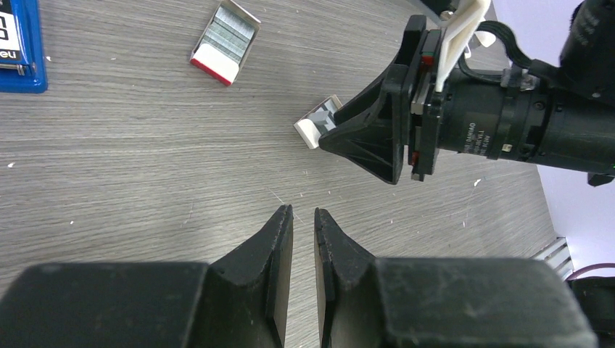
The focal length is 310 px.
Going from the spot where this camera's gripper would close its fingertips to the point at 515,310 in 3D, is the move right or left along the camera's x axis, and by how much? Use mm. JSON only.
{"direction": "right", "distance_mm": 23}

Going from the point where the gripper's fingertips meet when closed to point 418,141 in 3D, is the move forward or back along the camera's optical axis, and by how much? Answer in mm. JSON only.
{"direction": "forward", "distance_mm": 69}

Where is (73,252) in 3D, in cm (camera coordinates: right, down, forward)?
(-14.3, 4.7, 18.9)

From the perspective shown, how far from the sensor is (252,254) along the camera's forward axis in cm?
8.5

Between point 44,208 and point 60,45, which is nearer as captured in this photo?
point 44,208

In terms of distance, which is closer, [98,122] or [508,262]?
[508,262]

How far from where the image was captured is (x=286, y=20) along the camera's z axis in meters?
0.327

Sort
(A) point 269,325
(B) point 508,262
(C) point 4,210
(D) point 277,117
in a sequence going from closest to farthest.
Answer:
1. (B) point 508,262
2. (A) point 269,325
3. (C) point 4,210
4. (D) point 277,117

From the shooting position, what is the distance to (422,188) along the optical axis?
41.1 cm

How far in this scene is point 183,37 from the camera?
10.12 inches

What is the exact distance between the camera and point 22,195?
0.180 meters

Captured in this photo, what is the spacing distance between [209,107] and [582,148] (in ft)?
0.836

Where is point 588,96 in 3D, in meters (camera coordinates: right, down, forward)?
(0.155, -0.044, 0.170)

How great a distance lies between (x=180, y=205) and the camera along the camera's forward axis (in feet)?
0.756

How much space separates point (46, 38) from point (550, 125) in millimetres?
316

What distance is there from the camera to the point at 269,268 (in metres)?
0.076

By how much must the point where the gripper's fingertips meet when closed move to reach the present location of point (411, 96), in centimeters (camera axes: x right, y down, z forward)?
(6.3, -6.4, 3.3)

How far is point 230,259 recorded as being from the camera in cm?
8.3

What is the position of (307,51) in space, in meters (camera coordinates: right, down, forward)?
(0.001, -0.135, 0.337)

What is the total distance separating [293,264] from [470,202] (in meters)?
0.330

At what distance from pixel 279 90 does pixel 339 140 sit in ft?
0.280

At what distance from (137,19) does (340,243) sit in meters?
0.245

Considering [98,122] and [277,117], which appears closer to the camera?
[98,122]

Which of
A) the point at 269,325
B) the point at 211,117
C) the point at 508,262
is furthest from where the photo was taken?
the point at 211,117

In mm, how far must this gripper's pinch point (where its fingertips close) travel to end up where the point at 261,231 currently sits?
45

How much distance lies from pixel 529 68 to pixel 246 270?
0.206 metres

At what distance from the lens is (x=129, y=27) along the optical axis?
0.764 ft
